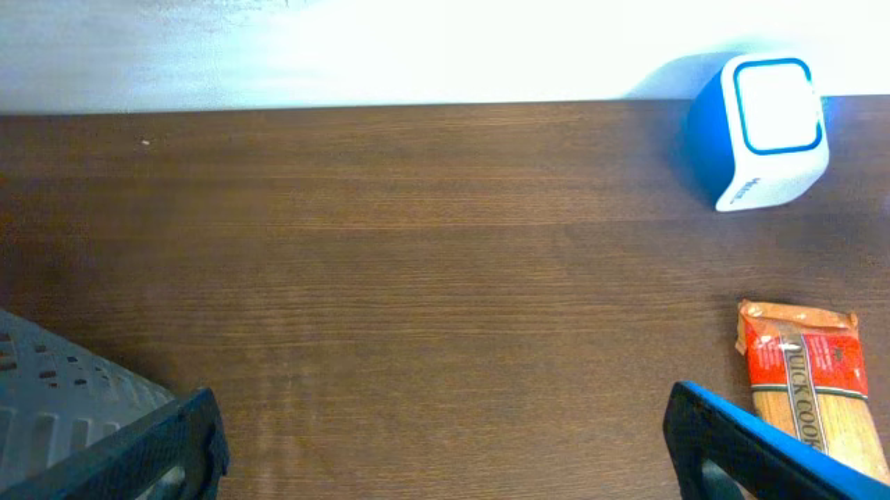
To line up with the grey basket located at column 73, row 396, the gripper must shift left.
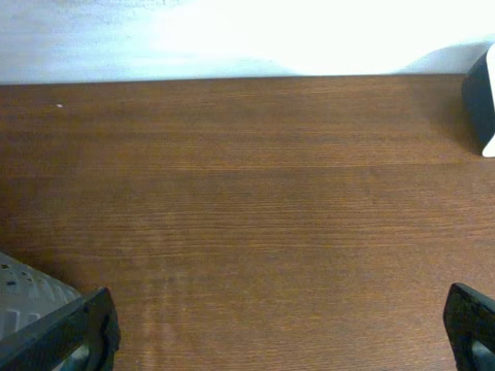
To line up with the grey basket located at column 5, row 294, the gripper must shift left.
